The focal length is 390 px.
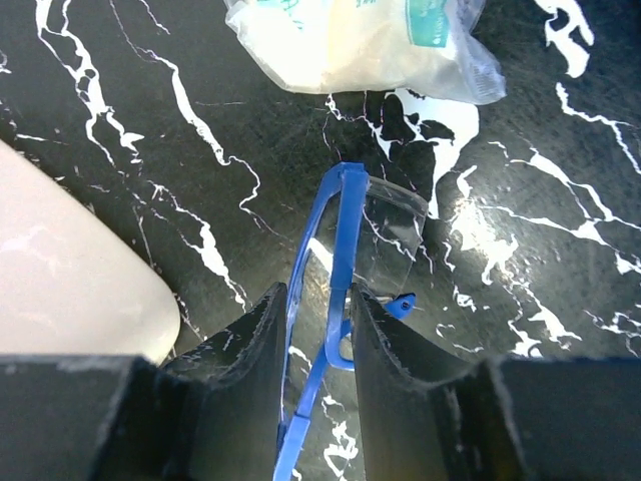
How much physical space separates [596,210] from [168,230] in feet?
0.641

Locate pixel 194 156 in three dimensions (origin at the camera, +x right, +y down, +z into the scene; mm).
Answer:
(-63, -42, 189)

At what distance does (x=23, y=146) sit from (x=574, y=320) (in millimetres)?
288

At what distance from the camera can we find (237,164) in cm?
18.5

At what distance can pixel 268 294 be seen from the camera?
0.133 meters

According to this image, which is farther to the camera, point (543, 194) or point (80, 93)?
point (80, 93)

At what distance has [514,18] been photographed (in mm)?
145

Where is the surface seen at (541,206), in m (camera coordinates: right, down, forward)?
(0.089, -0.015, 0.159)

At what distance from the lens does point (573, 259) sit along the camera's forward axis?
161 millimetres

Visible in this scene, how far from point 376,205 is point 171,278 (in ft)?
0.381

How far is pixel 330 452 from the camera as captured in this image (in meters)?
0.215

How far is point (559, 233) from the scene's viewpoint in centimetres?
16.0

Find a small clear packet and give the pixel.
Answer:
(361,39)

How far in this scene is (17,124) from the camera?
208mm

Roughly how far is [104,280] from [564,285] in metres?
0.226

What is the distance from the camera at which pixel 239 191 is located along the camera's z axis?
0.188 m

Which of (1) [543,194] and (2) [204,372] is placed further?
(1) [543,194]

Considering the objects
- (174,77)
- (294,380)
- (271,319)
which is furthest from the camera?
(294,380)
